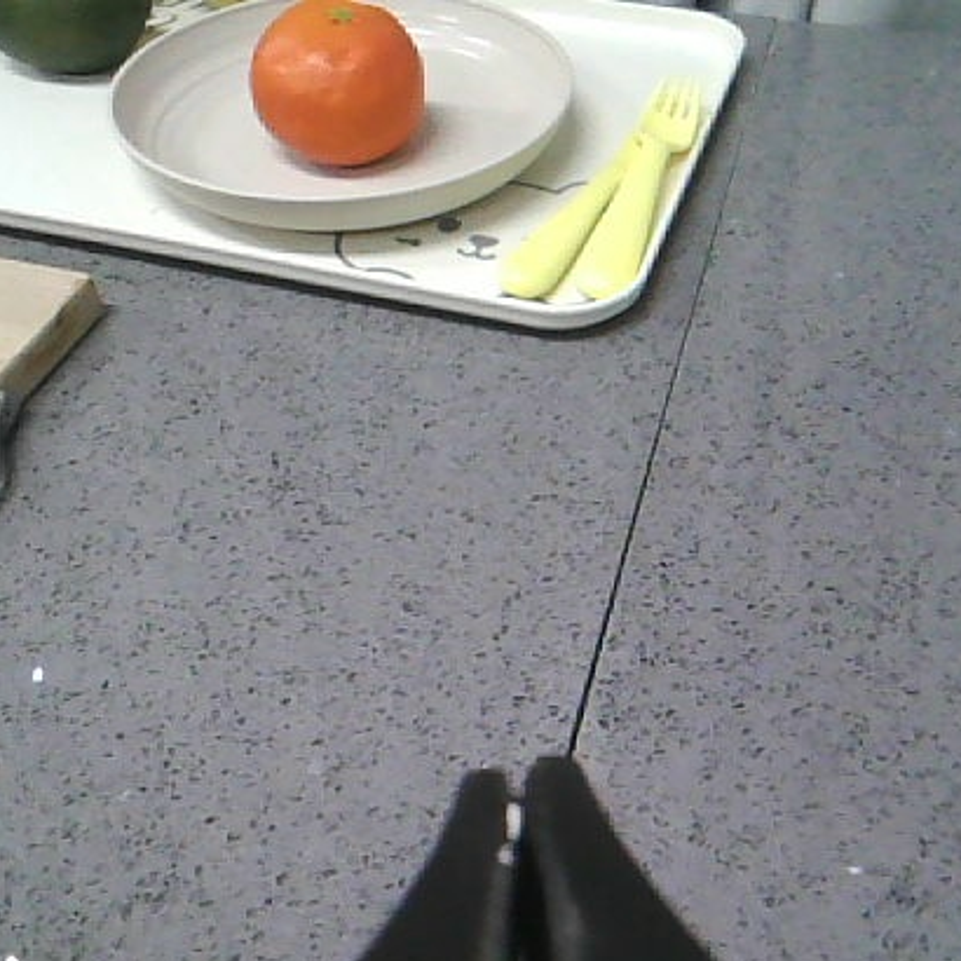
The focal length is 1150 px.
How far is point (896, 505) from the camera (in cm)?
36.5
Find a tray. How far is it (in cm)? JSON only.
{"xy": [17, 146], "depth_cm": 52.1}
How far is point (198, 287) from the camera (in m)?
0.451
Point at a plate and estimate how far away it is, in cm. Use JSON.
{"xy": [188, 127], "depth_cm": 53.0}
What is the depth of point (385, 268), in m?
0.453
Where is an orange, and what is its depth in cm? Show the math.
Pixel: (336, 64)
Edges: (251, 83), (423, 83)
Apparent size = 423 - 251 = 172 px
True size ≈ 6.9 cm
Distance from the camera = focal length * true size / apparent size = 1150 * 6.9 / 172 = 46.1 cm
